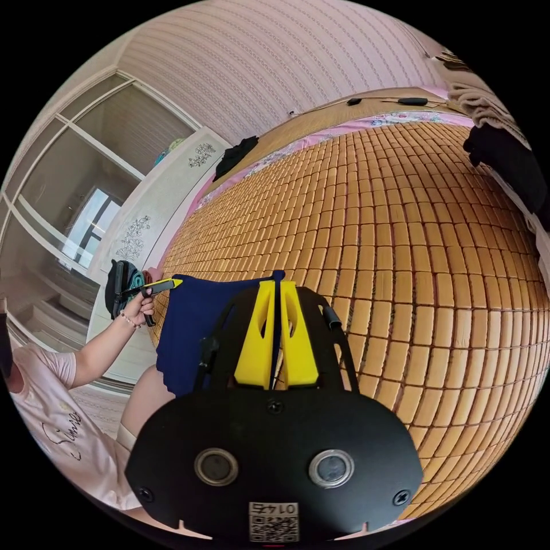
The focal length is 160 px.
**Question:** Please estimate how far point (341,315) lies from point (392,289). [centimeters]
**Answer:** approx. 6.9 cm

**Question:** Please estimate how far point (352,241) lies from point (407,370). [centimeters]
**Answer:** approx. 18.1 cm

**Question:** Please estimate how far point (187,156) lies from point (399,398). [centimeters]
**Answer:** approx. 197.3 cm

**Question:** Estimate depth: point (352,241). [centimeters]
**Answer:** approx. 21.8 cm

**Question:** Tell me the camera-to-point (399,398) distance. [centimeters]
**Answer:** approx. 10.6 cm

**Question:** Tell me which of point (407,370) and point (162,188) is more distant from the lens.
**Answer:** point (162,188)

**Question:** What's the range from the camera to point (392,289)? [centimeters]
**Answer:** approx. 15.9 cm

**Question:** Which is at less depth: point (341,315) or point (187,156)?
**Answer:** point (341,315)

